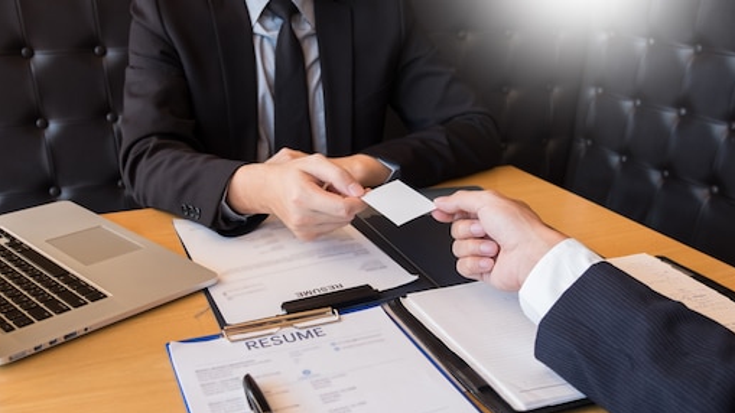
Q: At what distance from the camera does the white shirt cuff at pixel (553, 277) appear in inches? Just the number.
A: 34.2
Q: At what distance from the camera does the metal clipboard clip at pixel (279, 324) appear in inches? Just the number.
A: 35.9
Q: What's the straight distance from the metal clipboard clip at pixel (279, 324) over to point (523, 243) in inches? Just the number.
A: 9.9
